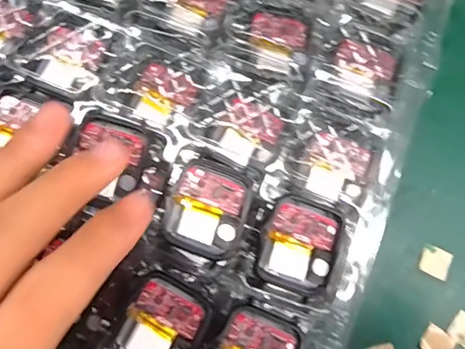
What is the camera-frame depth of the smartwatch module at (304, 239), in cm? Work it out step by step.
Opposite edges: (312, 205), (285, 288)
True size across the line of sight ≈ 4.2 cm
Size in pixels = √((312 - 285)² + (288 - 205)²) = 87 px
Focal length ≈ 470 px
Depth = focal length × true size / size in pixels = 470 × 4.2 / 87 = 22.7 cm
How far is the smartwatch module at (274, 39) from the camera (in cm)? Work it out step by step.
Opposite edges: (278, 12), (278, 74)
True size across the line of sight ≈ 3.4 cm
Size in pixels = 74 - 12 = 62 px
Depth = focal length × true size / size in pixels = 470 × 3.4 / 62 = 25.8 cm
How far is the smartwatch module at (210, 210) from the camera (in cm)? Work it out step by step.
Opposite edges: (224, 170), (189, 251)
True size across the line of sight ≈ 4.3 cm
Size in pixels = √((224 - 189)² + (251 - 170)²) = 88 px
Depth = focal length × true size / size in pixels = 470 × 4.3 / 88 = 23.0 cm
